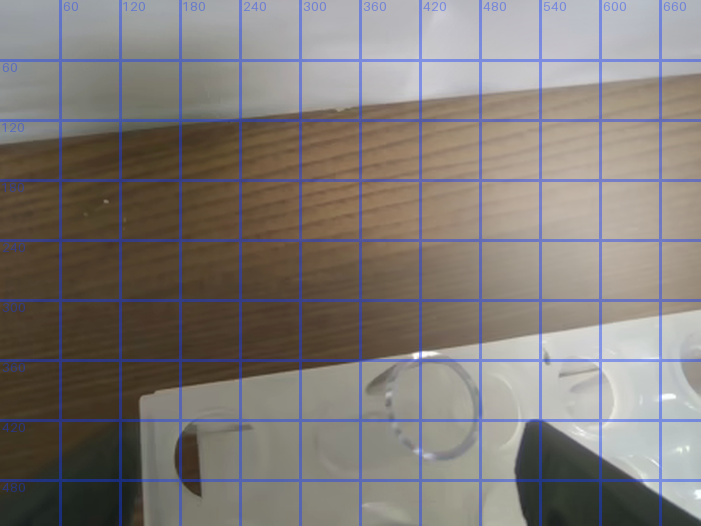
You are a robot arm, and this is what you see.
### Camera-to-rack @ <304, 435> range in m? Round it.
0.11

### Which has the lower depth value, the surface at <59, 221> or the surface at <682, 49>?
surface at <59, 221>

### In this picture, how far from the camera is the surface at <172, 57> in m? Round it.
0.20

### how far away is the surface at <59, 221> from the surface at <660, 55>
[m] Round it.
0.31

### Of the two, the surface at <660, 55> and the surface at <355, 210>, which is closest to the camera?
surface at <355, 210>

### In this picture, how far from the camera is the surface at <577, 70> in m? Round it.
0.27

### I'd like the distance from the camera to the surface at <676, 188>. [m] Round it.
0.26

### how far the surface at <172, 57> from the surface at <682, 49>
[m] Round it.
0.26

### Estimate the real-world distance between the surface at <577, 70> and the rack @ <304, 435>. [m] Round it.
0.24

